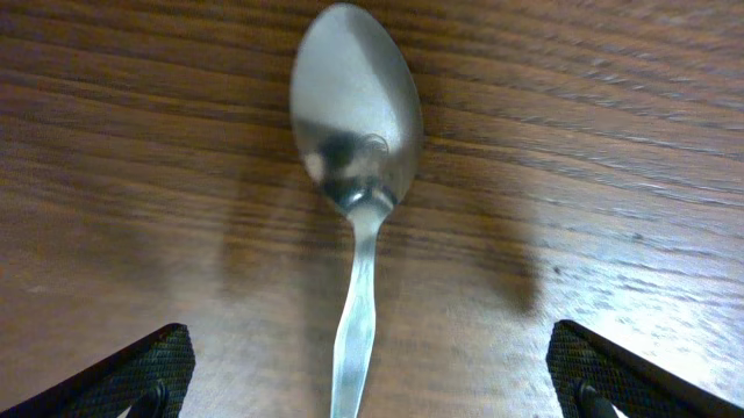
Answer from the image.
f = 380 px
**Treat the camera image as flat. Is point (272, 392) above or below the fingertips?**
Below.

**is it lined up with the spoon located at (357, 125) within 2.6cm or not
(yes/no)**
No.

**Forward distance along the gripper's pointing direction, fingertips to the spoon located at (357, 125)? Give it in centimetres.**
0.6cm.

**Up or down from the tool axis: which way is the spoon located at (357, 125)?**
Up.

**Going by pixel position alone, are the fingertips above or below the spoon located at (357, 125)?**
Below.

